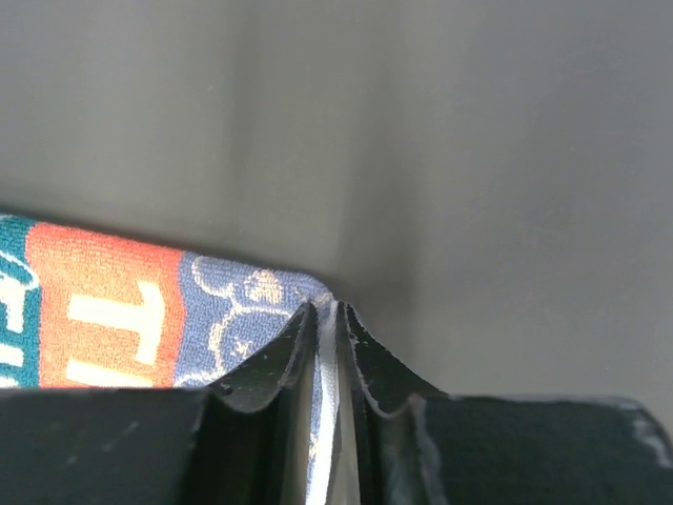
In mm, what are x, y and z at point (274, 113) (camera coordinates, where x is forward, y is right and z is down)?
(144, -22, -50)

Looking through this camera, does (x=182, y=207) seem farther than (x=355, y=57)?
Yes

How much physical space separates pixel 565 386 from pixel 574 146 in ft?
0.268

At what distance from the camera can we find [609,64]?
0.124 meters

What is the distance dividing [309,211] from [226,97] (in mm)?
50

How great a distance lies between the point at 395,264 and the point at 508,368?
0.179 feet

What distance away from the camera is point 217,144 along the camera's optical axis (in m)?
0.150

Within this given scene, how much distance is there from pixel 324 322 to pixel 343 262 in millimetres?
23

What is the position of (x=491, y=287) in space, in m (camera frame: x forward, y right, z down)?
(0.141, 0.053, 0.011)

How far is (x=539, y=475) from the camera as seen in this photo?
1.17 inches

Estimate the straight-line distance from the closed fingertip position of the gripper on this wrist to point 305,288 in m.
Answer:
0.011

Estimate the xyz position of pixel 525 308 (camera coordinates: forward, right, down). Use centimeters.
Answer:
(14.1, 6.5, 1.8)

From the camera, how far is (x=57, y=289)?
0.164 meters

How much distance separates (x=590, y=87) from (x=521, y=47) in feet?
0.081

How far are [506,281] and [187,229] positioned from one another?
11.8 centimetres

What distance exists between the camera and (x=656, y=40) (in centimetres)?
12.1

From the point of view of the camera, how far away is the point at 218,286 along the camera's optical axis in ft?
0.503

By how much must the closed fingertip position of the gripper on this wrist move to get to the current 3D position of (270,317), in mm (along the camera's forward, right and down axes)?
(3, -21, 2)

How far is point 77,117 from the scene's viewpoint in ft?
0.518

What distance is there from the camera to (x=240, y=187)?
0.496 feet

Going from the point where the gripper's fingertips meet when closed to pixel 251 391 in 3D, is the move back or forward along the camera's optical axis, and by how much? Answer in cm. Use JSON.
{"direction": "back", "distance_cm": 7.6}

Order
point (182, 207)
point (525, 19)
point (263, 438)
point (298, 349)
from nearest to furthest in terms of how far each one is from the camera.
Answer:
1. point (263, 438)
2. point (298, 349)
3. point (525, 19)
4. point (182, 207)

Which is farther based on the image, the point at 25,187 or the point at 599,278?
the point at 25,187

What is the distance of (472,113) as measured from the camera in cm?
13.3

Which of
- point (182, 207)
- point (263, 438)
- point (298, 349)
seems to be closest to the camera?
point (263, 438)

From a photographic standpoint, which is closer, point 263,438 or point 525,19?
point 263,438

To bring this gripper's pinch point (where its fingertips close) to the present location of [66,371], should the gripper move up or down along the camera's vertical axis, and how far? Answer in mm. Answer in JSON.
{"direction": "down", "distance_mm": 28}
